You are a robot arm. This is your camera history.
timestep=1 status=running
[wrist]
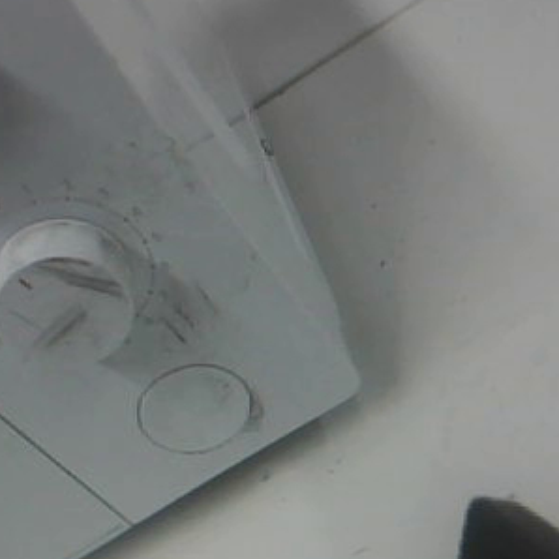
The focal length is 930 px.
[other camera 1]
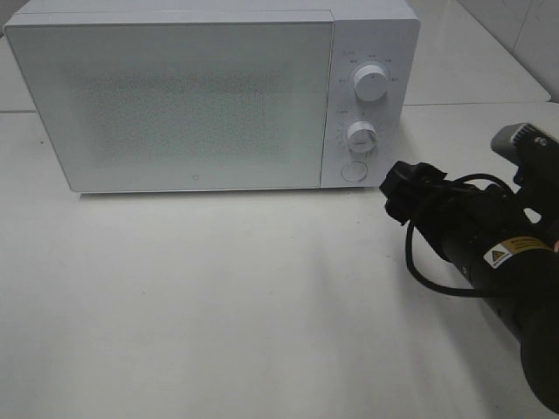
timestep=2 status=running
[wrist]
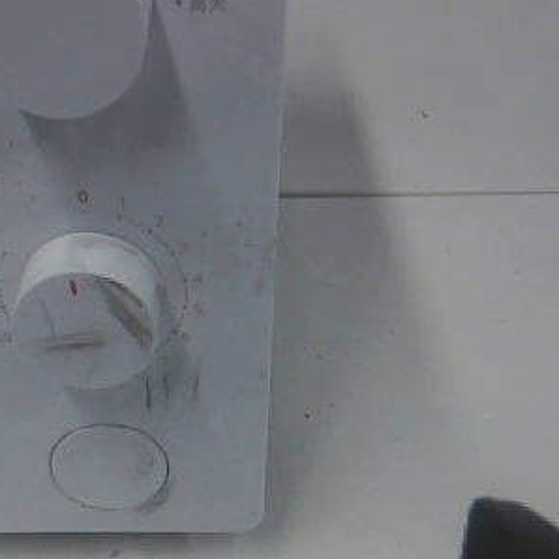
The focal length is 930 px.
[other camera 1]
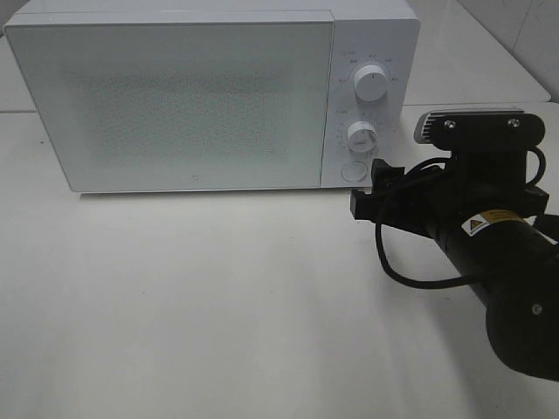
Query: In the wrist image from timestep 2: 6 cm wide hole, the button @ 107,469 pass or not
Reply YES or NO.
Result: YES
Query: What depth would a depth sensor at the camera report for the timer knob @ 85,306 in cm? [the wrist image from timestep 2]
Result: It's 22.5 cm away.
